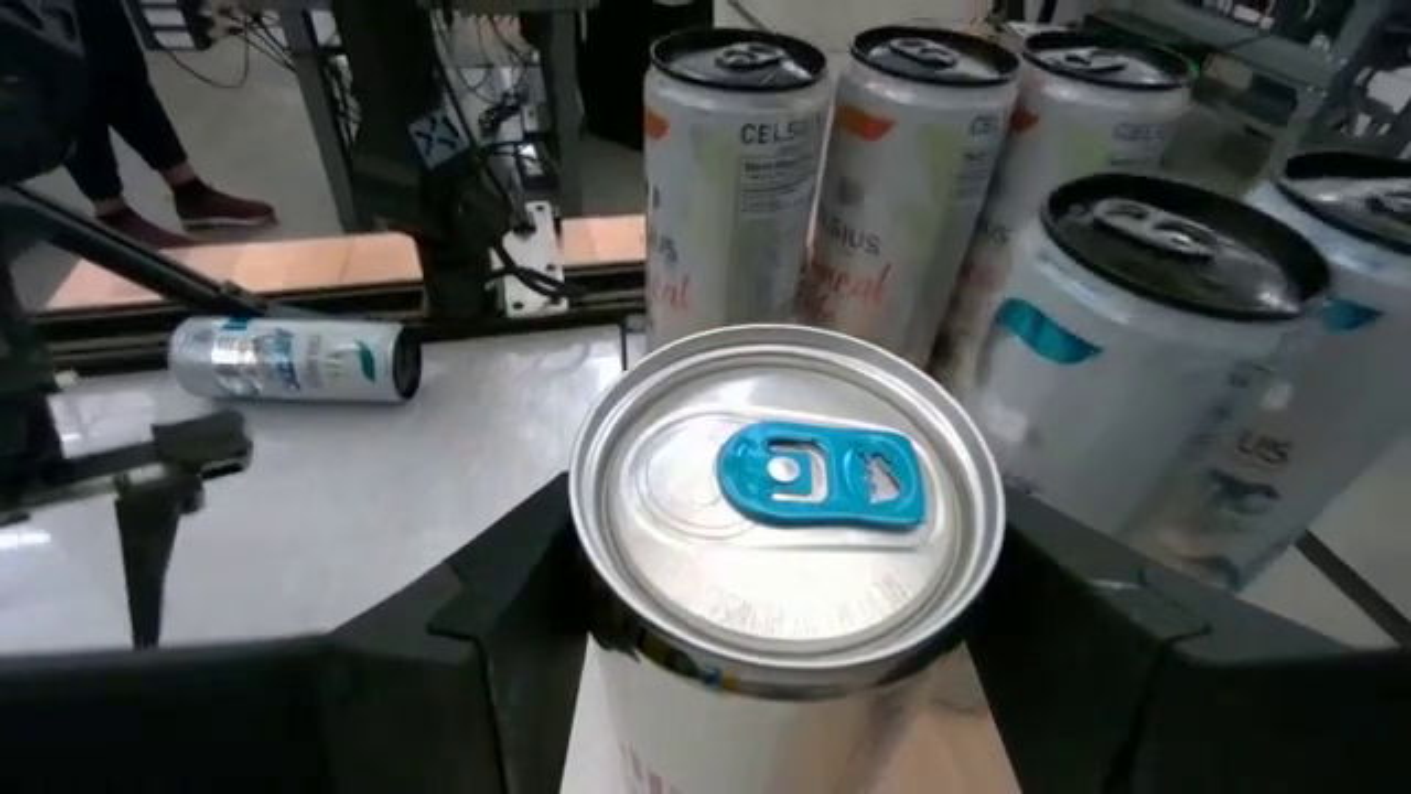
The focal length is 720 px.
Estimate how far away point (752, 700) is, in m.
0.079
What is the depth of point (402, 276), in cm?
64.6
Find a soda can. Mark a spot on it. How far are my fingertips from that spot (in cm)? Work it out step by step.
Where the fingertips would meet: pixel (769, 516), depth ≈ 10.9 cm
Soda can: pixel (785, 492), depth ≈ 8.8 cm
Forward = object depth - fingertip depth = 8.8 - 10.9 = -2.1 cm
Right of the fingertips ≈ 0.0 cm
Down from the fingertips ≈ -0.6 cm
Total distance = sqrt(forward^2 + right^2 + down^2) = sqrt((-2.1)^2 + 0.0^2 + (-0.6)^2) = 2.2 cm
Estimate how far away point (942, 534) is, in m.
0.086
